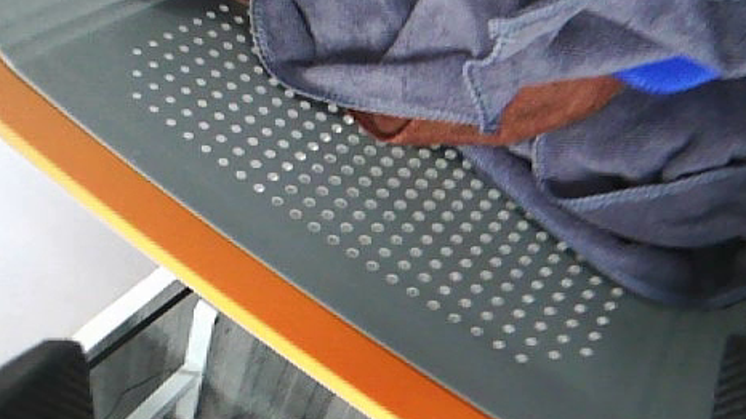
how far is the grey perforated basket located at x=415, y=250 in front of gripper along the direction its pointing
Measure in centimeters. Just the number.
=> 21.6
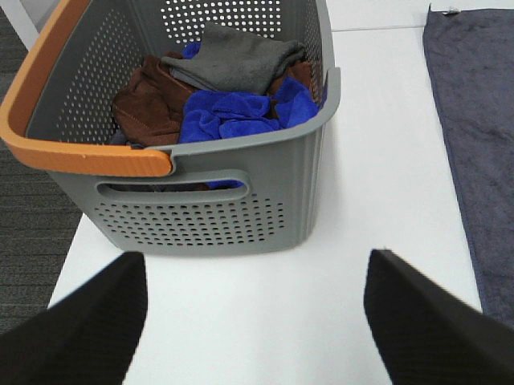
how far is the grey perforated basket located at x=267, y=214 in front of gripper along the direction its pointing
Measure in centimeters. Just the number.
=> 21.5
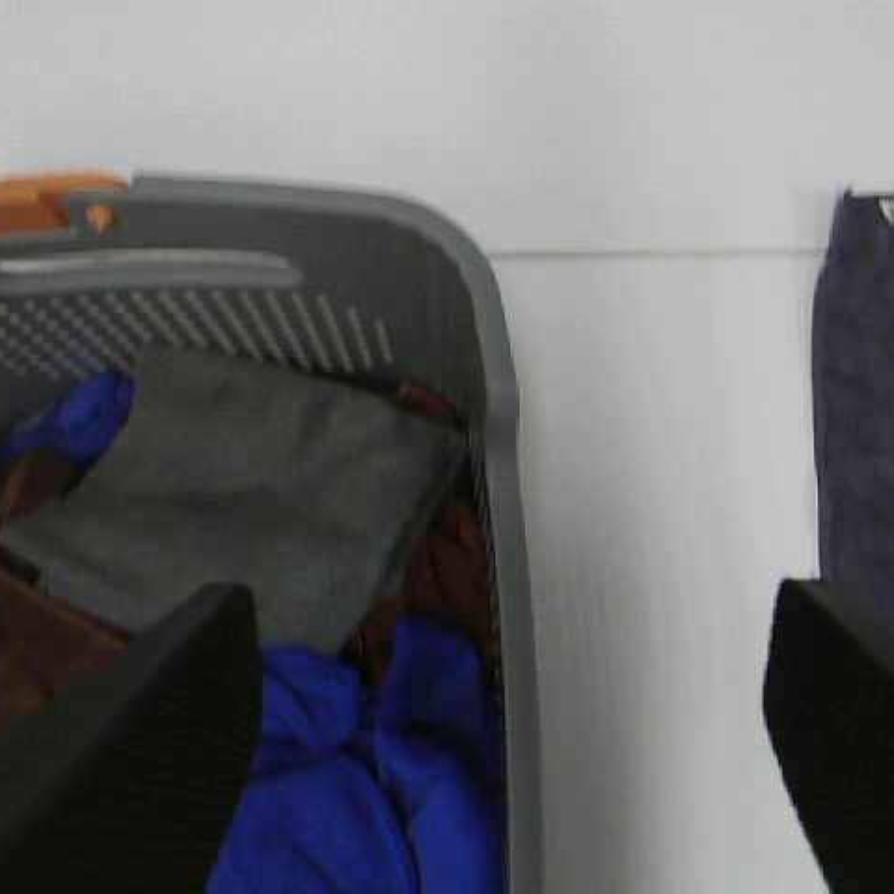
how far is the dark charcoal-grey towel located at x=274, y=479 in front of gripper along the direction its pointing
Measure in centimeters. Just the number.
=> 27.1
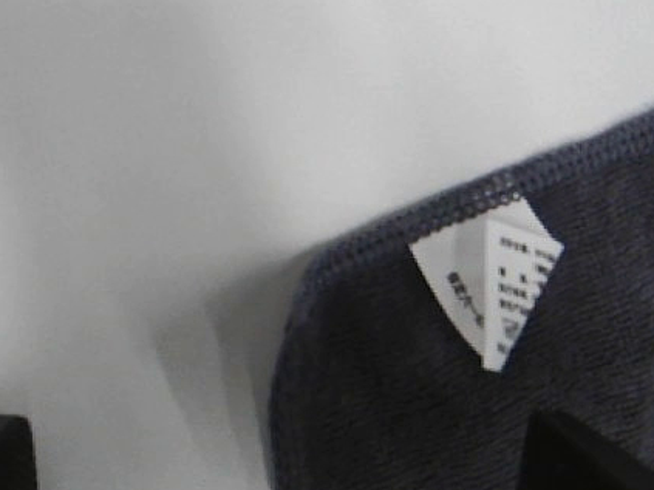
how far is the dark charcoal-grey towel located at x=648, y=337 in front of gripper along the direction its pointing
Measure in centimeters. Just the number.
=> 3.8
